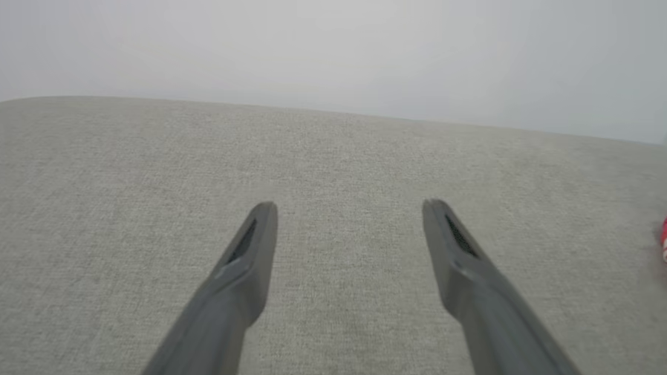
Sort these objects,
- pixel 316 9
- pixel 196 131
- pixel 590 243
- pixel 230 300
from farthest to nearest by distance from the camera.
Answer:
1. pixel 316 9
2. pixel 196 131
3. pixel 590 243
4. pixel 230 300

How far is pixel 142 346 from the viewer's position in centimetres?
18.4

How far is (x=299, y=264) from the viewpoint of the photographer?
222 millimetres

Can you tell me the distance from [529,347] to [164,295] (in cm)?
19.0

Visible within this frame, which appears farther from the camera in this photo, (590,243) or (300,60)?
(300,60)

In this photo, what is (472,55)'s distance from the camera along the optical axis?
522 mm

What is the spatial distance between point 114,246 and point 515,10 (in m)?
0.544

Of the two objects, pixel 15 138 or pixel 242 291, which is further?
pixel 15 138

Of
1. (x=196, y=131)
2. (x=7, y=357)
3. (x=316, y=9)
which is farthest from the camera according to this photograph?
(x=316, y=9)

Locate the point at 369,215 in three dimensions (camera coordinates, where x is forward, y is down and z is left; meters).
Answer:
(0.259, 0.019, -0.025)

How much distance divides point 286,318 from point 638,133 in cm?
73.2

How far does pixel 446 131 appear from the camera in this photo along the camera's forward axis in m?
0.388

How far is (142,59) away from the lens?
502mm

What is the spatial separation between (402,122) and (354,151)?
0.094 meters

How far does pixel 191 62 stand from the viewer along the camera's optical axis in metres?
0.507

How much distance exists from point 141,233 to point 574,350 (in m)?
0.256

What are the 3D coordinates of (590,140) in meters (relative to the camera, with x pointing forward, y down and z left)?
(0.411, -0.054, -0.302)

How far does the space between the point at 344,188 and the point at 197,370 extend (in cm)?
22.1

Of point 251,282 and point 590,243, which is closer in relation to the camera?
point 251,282

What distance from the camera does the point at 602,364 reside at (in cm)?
18.6

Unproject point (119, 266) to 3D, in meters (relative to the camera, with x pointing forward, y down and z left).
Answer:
(0.217, 0.044, 0.121)

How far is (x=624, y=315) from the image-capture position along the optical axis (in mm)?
208

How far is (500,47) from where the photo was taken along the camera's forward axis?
51.7 cm
